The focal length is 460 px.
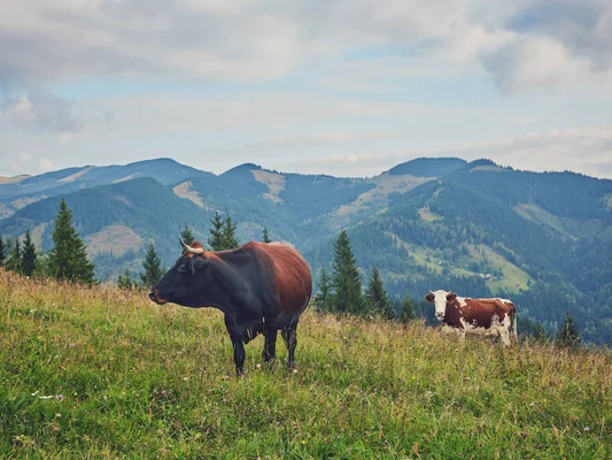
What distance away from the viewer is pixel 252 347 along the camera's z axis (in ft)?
30.4

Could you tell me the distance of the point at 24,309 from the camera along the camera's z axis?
8.74 metres

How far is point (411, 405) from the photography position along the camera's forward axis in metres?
6.19

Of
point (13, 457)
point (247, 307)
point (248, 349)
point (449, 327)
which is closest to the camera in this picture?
point (13, 457)

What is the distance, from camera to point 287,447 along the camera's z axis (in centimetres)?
512

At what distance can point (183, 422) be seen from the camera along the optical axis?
5.55 meters

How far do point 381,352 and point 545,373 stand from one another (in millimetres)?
2768

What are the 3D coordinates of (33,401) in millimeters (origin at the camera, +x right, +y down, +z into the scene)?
(-3209, 2027, 5401)

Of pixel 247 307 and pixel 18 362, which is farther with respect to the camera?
pixel 247 307

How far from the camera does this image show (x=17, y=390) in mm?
5555

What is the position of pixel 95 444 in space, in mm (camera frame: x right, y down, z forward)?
(-2196, 2240, 4790)

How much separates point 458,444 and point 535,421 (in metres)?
1.63

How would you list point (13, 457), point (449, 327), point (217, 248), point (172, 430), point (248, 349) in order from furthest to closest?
1. point (217, 248)
2. point (449, 327)
3. point (248, 349)
4. point (172, 430)
5. point (13, 457)

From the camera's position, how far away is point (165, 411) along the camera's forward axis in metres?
5.71

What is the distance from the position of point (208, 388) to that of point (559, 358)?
6.65 meters

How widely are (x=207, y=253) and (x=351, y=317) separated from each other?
272 inches

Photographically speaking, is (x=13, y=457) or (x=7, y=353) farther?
(x=7, y=353)

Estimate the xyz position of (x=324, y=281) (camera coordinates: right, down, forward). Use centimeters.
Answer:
(222, 621, 5564)

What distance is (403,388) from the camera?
23.1 ft

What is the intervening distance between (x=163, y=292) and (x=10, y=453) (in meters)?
3.42

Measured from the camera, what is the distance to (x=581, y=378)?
7578 millimetres

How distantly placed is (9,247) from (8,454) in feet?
210

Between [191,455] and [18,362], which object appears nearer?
[191,455]
